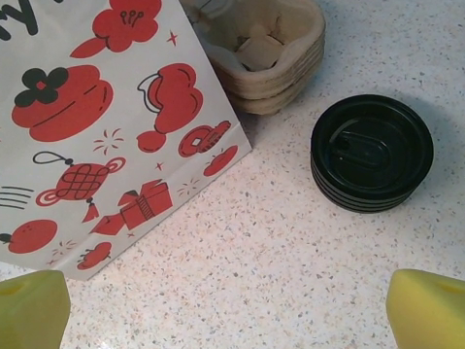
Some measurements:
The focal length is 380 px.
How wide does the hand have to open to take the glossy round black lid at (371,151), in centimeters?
roughly 8.8 cm
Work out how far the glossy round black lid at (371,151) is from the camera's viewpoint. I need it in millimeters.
roughly 307 mm
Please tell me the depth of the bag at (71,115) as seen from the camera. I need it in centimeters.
roughly 21.8 cm
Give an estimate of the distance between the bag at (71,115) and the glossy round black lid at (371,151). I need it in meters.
roughly 0.227 m
